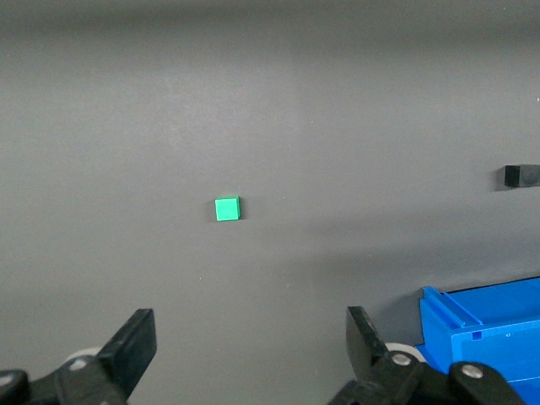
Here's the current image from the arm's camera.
Prompt: How wide do my fingers need to spread to hold the green cube @ [227, 209]?
1: 0.067 metres
2: 0.041 metres
3: 0.025 metres
Response: 2: 0.041 metres

Prompt: So how far away from us is the black cube @ [521, 175] in this picture?
1: 0.548 metres
2: 0.145 metres
3: 0.282 metres
Response: 1: 0.548 metres

Prompt: What's the depth of the green cube @ [227, 209] in this frame?
1: 0.346 metres
2: 0.541 metres
Response: 2: 0.541 metres

Prompt: what's the real distance the green cube @ [227, 209] to the black cube @ [521, 175]
1: 0.119 metres
2: 0.500 metres
3: 1.025 metres
4: 0.244 metres
Response: 2: 0.500 metres

